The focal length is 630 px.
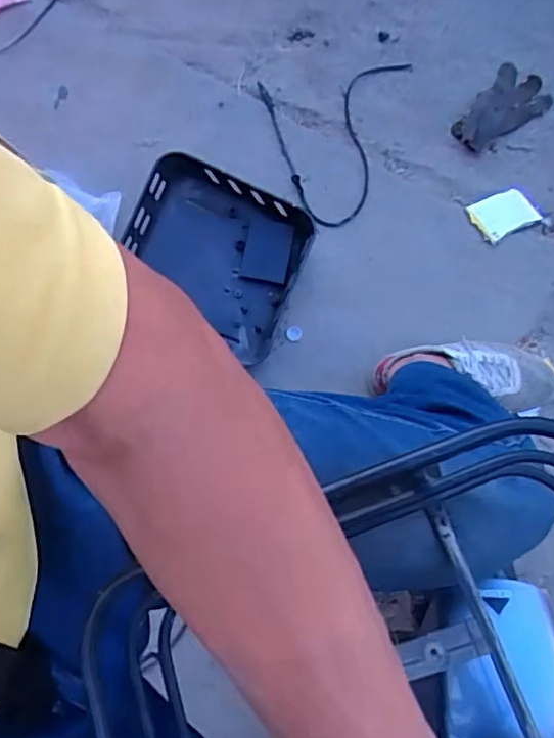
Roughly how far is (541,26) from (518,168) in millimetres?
274

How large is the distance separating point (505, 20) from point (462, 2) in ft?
0.269

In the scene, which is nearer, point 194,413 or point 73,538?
point 194,413

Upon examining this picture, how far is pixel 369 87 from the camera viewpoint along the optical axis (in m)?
1.067

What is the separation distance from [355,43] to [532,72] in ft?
0.991

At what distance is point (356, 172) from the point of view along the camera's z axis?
1.035 meters

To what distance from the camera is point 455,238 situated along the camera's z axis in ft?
3.270

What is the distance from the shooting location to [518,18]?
109.2 centimetres

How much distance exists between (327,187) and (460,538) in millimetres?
711

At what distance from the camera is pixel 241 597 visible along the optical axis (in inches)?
9.21

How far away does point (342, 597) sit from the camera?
23.6 centimetres

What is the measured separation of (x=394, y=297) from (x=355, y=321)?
0.226 ft

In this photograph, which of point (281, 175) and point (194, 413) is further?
point (281, 175)

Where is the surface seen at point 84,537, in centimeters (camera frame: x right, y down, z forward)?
(-11.9, 10.4, 39.1)

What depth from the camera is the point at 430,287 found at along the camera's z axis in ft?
3.183

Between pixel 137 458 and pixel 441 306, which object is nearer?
pixel 137 458

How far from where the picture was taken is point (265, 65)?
107.6 centimetres

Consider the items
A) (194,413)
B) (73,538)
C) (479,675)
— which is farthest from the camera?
(479,675)

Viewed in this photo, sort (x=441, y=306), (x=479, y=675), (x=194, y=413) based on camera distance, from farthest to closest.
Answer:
1. (x=441, y=306)
2. (x=479, y=675)
3. (x=194, y=413)

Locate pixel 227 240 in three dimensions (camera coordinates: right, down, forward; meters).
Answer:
(-0.078, -0.202, 1.006)

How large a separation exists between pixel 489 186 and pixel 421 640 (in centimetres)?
78.9

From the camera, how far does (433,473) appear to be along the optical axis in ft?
1.137

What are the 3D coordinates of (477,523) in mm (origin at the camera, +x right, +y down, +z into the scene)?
(143, 110, 449)
